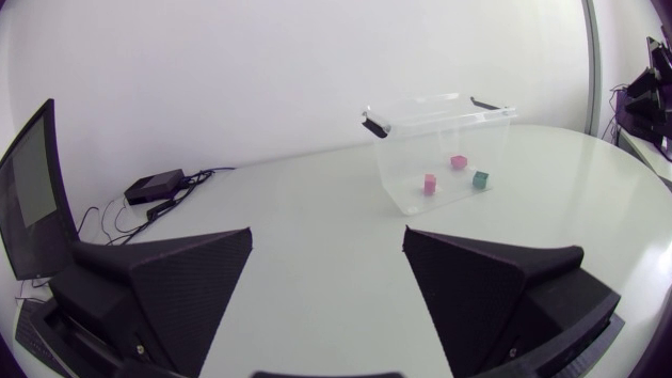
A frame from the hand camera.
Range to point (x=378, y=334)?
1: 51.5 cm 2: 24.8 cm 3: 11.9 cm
2
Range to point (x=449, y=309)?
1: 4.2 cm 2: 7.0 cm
2
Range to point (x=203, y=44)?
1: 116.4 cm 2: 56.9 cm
2
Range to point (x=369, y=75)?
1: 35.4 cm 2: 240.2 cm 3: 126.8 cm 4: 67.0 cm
4
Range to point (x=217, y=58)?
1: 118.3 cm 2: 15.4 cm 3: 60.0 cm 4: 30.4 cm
3
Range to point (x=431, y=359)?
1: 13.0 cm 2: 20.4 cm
2
